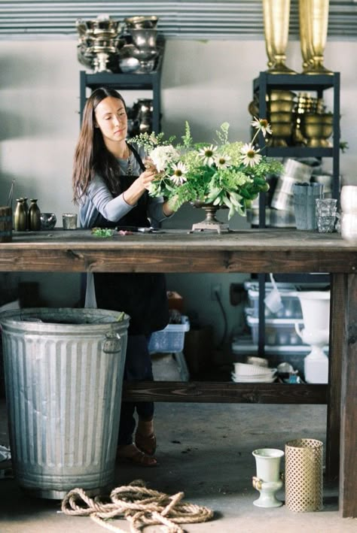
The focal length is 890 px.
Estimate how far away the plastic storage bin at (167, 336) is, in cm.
598.0
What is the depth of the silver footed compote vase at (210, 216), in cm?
408.6
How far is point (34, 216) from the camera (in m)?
4.234
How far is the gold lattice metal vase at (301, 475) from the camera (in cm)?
359.8
